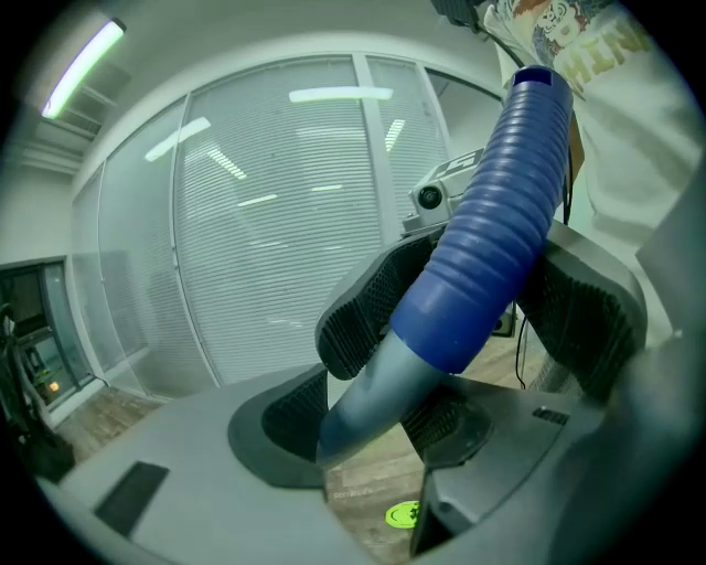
Input: Range to pixel <237, 251>, in mm?
Output: 764
Input: pixel <377, 406> vs pixel <223, 373>, which is further away
Output: pixel <223, 373>
Input: Can you tell if pixel <329, 237> is more than 1000 millimetres away from the camera? (Y/N)
Output: N
Input: does the camera sit more than 400 millimetres from pixel <353, 161>
(Y/N)
Output: Y
Input: distance from camera to pixel <217, 304>, in mm?
Output: 790
Input: Distance from pixel <329, 237> to pixel <217, 304>, in mm?
Output: 750
Input: In this picture, how far from the camera is pixel <215, 362>, in mm?
Output: 843
